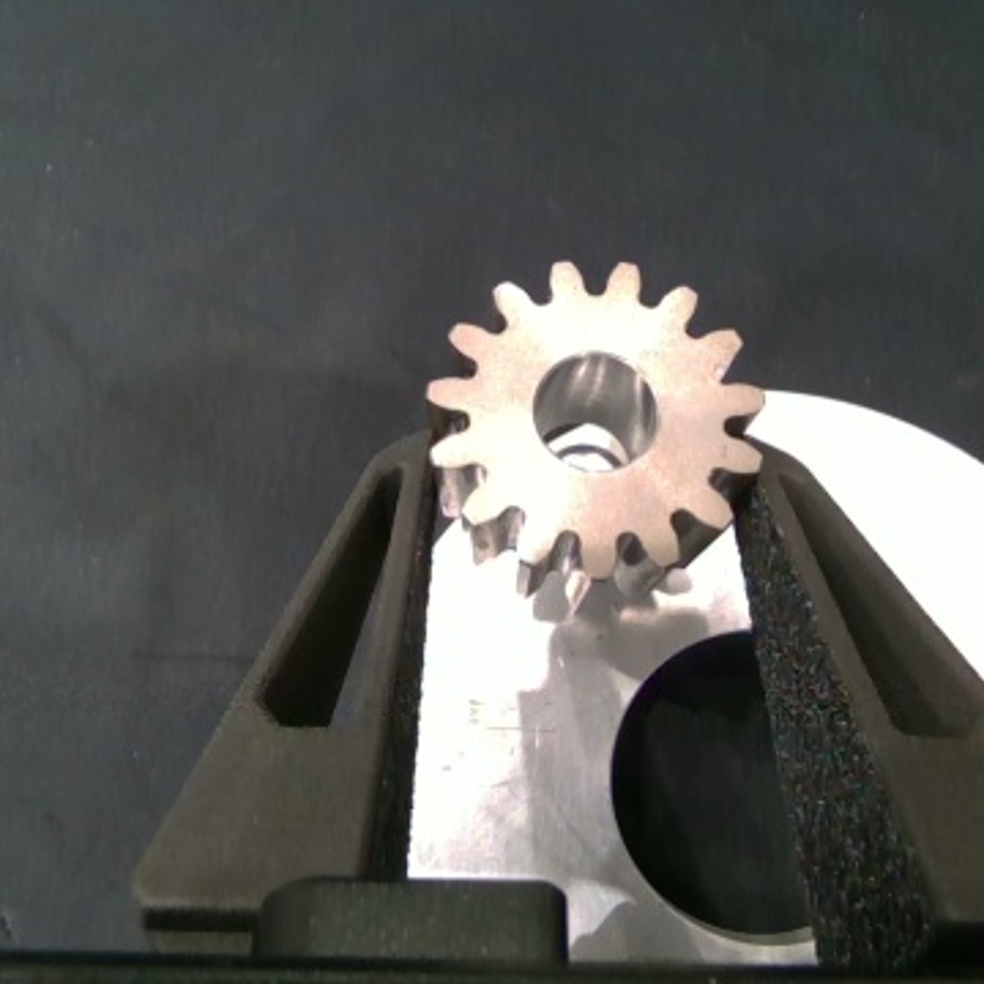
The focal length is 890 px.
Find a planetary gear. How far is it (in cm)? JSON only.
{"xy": [548, 501], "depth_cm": 10.2}
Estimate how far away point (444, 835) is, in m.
0.15
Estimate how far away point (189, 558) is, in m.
0.17
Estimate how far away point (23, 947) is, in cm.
15.2
